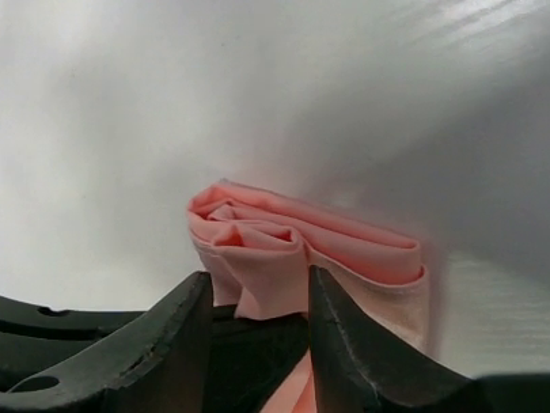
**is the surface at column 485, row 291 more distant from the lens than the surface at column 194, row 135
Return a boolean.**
false

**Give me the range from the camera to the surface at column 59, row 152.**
around 269 mm

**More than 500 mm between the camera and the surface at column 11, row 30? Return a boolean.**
false

